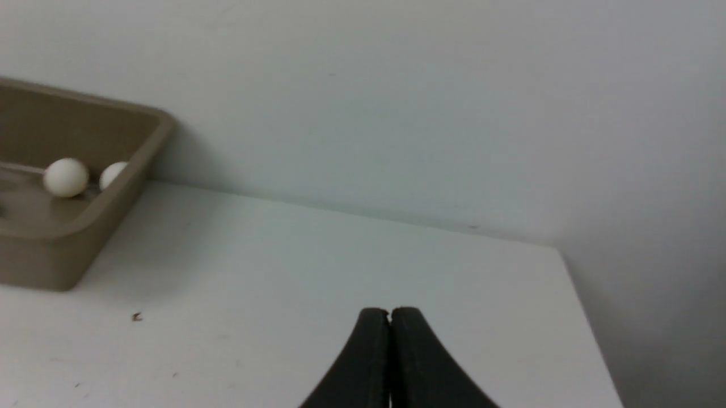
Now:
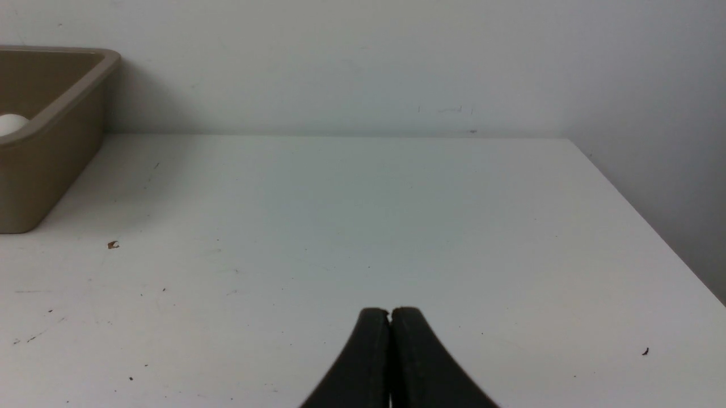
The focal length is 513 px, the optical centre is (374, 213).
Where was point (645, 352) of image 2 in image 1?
out of view
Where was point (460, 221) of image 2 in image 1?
hidden
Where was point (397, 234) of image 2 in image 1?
hidden
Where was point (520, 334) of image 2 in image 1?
out of view
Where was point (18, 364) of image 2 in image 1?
out of view
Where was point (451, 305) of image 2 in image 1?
out of view
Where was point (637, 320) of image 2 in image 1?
out of view
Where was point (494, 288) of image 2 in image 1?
out of view
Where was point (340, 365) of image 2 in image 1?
on the gripper
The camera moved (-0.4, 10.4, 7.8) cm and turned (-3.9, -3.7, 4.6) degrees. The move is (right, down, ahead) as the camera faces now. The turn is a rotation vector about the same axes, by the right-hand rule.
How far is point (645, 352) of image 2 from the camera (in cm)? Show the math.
Match in image 1: out of view, so can't triangulate
Depth by eye ≈ 32.9 cm
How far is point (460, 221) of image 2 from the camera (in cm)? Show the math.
Match in image 1: hidden, so can't triangulate
Depth by eye ≈ 44.3 cm
